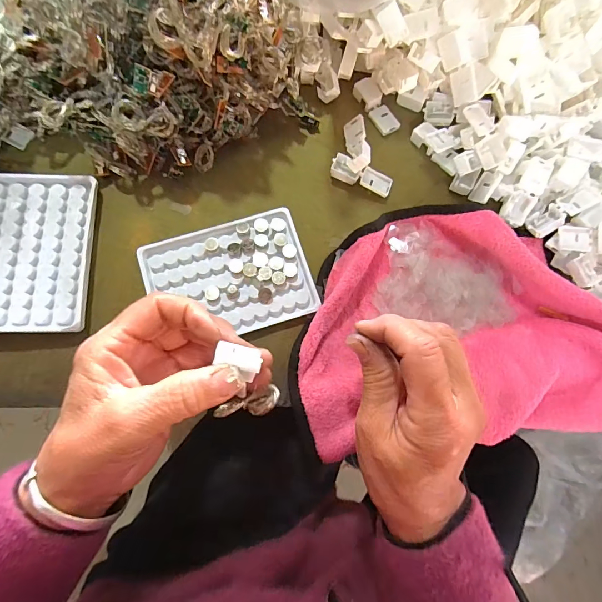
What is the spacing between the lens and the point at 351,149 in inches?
12.82

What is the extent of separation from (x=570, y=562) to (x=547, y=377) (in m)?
1.026

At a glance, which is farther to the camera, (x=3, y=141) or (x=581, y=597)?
(x=581, y=597)

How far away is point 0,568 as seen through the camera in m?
0.191

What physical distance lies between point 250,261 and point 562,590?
1.196 metres

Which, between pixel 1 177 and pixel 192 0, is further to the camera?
pixel 1 177

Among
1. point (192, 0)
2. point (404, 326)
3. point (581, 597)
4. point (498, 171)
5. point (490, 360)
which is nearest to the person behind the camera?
point (404, 326)

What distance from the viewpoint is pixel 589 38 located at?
0.969 ft

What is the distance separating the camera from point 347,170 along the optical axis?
12.75 inches

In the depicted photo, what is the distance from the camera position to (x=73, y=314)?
0.287 metres

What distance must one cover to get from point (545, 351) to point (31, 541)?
1.148ft

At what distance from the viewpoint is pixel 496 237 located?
0.293 metres

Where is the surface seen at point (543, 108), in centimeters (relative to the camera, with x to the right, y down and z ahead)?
(20.5, -16.3, 31.3)

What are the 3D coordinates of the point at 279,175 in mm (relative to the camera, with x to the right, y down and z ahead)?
(-20, -112, 331)

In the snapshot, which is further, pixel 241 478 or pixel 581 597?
pixel 581 597

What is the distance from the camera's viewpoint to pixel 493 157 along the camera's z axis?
0.310 m

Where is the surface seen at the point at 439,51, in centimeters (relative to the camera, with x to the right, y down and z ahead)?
(11.1, -20.2, 29.9)

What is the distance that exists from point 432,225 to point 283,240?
0.427 ft

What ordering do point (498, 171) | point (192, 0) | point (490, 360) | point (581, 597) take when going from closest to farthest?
point (192, 0) → point (490, 360) → point (498, 171) → point (581, 597)

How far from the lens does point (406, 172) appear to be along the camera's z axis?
0.337 meters

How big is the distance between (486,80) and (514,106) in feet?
0.130

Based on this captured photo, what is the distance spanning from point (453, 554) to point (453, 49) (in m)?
0.360

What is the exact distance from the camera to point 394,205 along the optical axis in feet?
1.078
